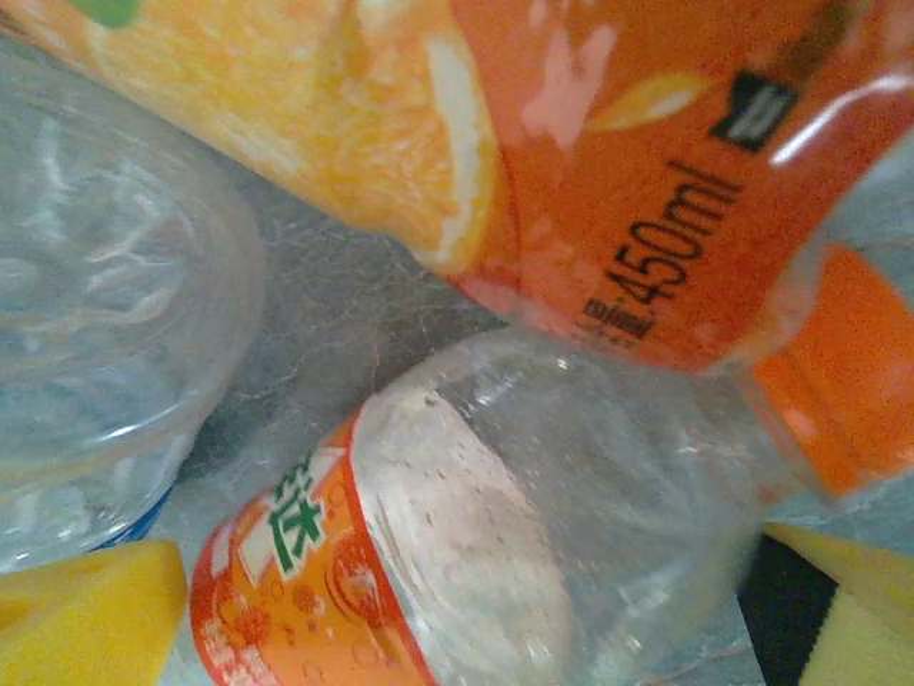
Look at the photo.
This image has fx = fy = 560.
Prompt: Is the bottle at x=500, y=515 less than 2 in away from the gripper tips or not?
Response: Yes

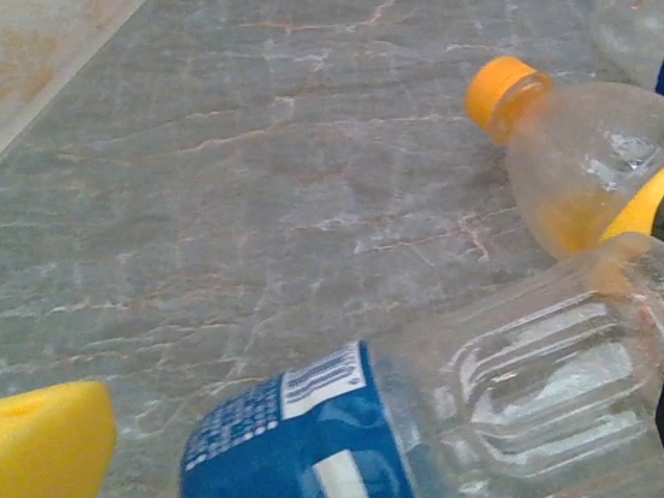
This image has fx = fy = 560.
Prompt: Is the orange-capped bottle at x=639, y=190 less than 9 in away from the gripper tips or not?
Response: Yes

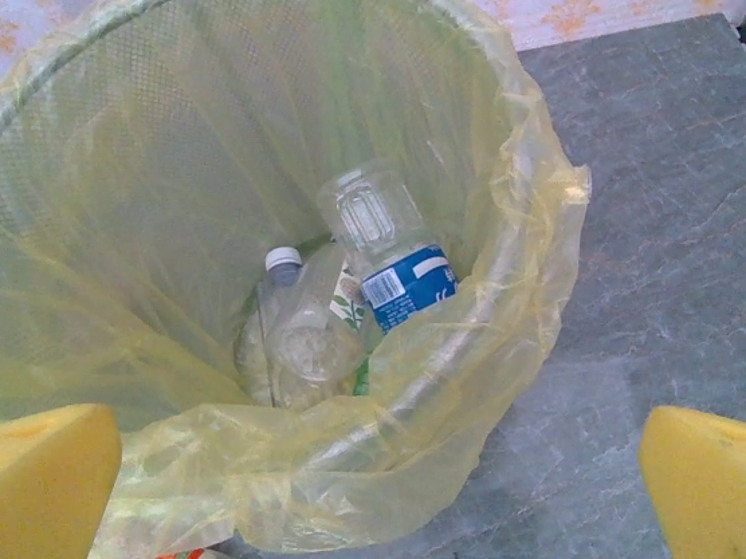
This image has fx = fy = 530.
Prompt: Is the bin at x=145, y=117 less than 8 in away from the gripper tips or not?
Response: No

